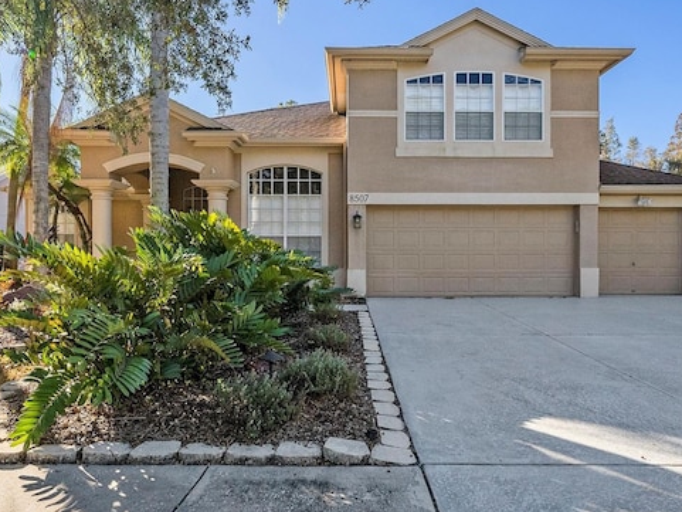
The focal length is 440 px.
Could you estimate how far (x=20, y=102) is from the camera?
11.0 m

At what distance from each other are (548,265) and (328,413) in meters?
9.27

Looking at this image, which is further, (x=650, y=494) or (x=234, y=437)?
(x=234, y=437)

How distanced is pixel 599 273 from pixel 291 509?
11.1 meters

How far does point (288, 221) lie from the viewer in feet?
39.7

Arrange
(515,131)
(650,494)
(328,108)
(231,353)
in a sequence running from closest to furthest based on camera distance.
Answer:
(650,494), (231,353), (515,131), (328,108)

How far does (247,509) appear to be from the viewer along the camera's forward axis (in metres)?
2.45

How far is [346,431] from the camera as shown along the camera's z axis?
332 cm

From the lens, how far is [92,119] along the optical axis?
1128 centimetres

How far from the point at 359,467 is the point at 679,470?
2104mm

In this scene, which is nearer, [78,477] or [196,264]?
[78,477]

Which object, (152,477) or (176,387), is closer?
(152,477)

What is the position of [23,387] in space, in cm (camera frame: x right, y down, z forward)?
(-296, 124, 430)

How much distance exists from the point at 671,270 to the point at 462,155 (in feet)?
21.2

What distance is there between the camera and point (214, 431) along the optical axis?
3313mm

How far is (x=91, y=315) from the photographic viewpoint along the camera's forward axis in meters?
3.33

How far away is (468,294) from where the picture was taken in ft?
36.5

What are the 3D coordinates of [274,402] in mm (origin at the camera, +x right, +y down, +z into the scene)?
(-501, 1118, 3390)

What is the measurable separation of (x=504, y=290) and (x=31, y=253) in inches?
397

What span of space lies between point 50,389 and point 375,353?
141 inches

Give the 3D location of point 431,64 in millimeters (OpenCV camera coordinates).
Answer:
(2318, -4848, 10885)

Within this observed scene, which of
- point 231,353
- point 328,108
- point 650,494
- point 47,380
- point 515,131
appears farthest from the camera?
point 328,108

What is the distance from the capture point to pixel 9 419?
3.61m
